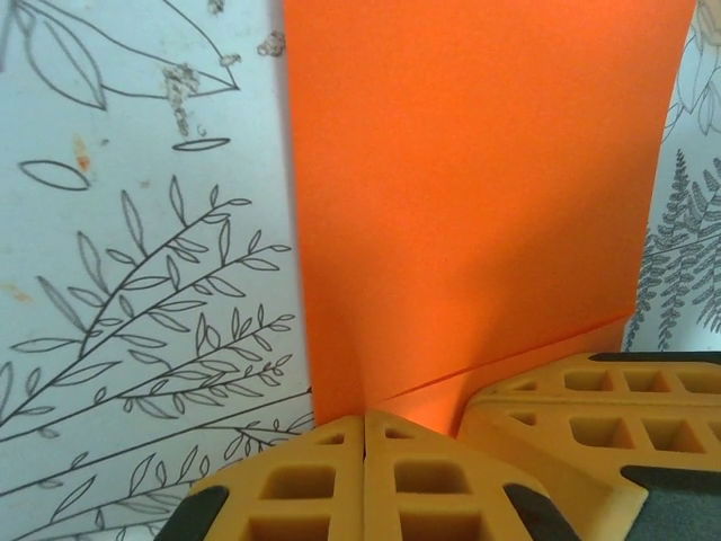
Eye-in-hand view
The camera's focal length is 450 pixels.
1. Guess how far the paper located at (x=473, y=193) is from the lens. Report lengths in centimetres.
8.8 centimetres
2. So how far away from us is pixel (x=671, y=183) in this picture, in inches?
4.7 inches
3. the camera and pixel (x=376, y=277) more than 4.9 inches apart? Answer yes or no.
no
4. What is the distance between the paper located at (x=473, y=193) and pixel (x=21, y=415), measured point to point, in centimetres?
8.5 centimetres
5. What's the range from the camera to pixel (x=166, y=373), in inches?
2.8 inches
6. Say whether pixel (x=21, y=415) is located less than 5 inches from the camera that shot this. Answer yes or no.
yes
